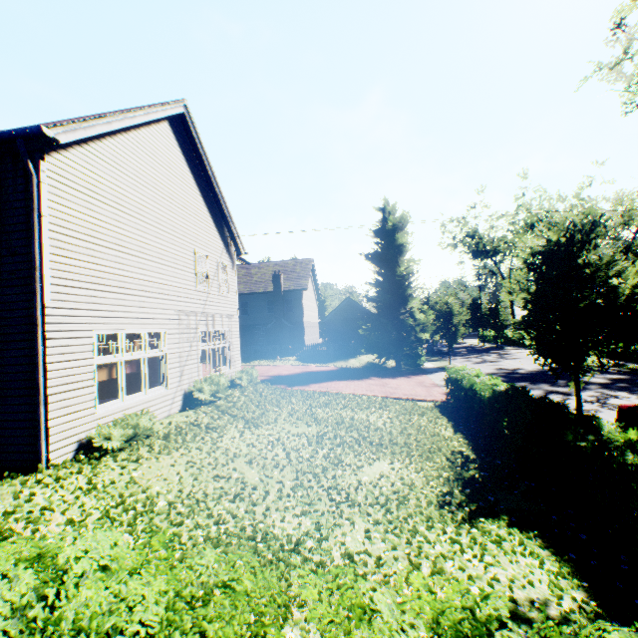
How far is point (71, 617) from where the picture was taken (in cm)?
214

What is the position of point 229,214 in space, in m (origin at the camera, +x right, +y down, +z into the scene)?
(-4.28, -5.00, 15.30)

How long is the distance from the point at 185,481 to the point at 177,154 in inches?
444

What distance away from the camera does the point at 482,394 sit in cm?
1070

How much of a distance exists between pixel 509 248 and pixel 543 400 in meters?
48.4

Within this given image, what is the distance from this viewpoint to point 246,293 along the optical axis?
3491 centimetres

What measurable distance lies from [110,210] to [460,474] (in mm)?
11282

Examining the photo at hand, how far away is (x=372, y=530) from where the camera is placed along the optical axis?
5.46m

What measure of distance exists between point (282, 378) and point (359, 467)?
12932 mm

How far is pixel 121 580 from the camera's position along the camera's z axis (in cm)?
274

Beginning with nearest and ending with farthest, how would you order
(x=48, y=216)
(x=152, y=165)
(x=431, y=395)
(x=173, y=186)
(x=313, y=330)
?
(x=48, y=216) < (x=152, y=165) < (x=173, y=186) < (x=431, y=395) < (x=313, y=330)

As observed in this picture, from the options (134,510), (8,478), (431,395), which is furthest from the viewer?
(431,395)

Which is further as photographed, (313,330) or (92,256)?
(313,330)

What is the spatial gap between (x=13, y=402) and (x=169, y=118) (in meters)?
10.4

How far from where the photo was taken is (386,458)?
27.6ft

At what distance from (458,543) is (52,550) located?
5.52 meters

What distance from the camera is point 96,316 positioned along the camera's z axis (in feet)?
26.0

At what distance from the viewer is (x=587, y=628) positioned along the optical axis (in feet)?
7.84

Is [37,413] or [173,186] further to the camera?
[173,186]

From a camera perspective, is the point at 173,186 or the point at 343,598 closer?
the point at 343,598

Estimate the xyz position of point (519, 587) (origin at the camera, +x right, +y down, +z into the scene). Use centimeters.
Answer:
(276, 369, 439)

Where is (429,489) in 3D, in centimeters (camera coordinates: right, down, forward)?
(240, 372, 695)
